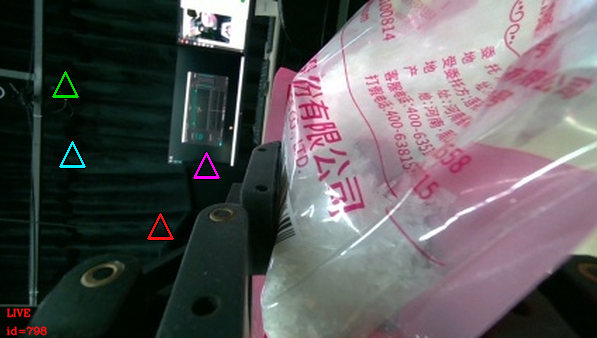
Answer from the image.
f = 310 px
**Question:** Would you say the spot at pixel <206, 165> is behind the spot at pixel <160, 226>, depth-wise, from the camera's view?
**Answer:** No.

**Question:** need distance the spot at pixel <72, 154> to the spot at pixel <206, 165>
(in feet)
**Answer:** 3.3

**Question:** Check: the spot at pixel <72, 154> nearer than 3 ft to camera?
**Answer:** No.

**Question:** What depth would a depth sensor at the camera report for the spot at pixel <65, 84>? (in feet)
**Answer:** 6.2

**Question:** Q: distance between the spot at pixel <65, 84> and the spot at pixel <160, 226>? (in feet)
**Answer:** 3.5

